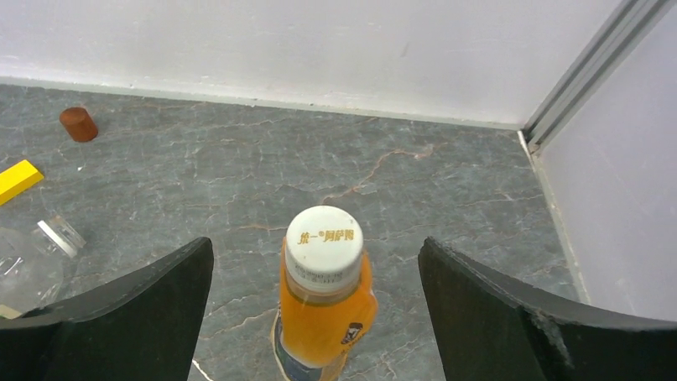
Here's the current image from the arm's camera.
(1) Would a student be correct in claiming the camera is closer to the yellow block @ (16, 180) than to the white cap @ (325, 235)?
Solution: no
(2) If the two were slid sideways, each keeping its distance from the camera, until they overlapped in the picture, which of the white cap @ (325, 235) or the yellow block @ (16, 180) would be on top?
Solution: the white cap
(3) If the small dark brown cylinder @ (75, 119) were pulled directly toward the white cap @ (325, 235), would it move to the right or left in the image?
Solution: right
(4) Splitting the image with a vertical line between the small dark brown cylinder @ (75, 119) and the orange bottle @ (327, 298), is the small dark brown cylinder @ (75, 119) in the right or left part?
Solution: left
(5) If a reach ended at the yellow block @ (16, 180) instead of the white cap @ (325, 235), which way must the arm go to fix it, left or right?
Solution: right
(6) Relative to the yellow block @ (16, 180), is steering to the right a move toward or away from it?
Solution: away from
